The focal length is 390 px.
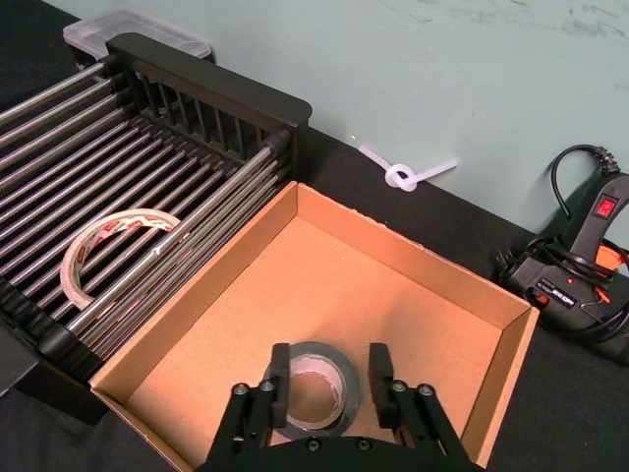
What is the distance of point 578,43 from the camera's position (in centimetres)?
22.8

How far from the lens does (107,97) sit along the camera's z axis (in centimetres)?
36.6

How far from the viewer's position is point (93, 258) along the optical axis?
0.297 metres

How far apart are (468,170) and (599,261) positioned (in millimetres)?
121

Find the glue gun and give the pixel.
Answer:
(574, 275)

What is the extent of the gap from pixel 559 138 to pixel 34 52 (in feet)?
1.995

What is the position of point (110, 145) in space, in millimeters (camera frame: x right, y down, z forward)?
(-202, -95, 376)

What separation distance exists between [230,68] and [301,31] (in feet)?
0.407

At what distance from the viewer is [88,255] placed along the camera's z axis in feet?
0.989

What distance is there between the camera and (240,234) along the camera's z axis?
0.916 feet

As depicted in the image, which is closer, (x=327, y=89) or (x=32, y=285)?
(x=32, y=285)

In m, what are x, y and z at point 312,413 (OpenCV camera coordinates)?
(-0.003, 0.109, 0.244)

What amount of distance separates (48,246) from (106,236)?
46 millimetres

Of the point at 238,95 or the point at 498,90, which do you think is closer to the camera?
the point at 498,90

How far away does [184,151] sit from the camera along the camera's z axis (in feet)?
1.222

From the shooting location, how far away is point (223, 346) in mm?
268

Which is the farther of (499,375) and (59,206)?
(59,206)

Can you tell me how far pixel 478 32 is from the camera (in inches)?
10.08
